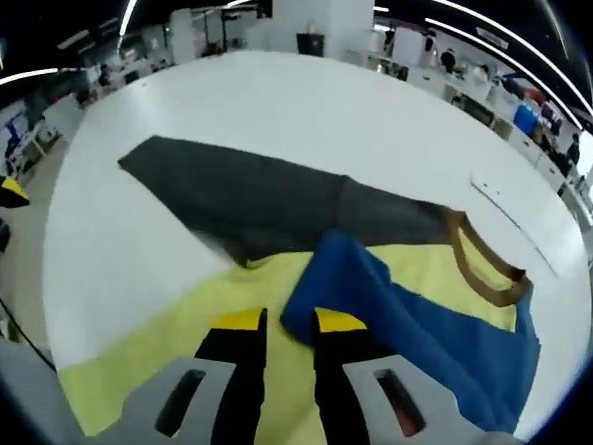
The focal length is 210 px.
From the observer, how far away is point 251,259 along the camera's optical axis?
0.149 metres

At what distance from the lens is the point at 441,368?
0.098 metres

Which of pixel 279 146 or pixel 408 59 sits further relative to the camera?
pixel 408 59

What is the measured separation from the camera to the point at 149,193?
204mm

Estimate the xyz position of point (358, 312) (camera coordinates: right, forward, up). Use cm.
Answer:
(4.3, 13.2, -6.2)

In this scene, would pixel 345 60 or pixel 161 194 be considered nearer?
pixel 161 194

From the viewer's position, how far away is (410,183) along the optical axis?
232mm

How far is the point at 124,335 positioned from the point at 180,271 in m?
0.078

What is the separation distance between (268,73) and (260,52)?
2.542 feet

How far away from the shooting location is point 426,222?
18.7cm

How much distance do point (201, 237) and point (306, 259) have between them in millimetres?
92

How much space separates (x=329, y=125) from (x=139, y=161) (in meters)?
0.303

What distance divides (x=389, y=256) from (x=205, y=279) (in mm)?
150

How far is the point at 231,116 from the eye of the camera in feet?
1.078

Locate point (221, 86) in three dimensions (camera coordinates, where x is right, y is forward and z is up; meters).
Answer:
(-0.204, 0.470, 0.374)

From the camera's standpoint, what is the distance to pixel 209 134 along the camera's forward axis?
0.286 metres

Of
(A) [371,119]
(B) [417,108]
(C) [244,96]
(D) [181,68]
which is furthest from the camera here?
(D) [181,68]

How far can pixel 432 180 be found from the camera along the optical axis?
9.46 inches

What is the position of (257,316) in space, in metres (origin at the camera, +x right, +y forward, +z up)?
(-0.019, 0.095, -0.046)

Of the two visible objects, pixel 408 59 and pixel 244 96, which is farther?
pixel 408 59

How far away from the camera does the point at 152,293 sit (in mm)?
135

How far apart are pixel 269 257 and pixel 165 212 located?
0.124 m

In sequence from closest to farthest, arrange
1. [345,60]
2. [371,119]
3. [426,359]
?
1. [426,359]
2. [371,119]
3. [345,60]
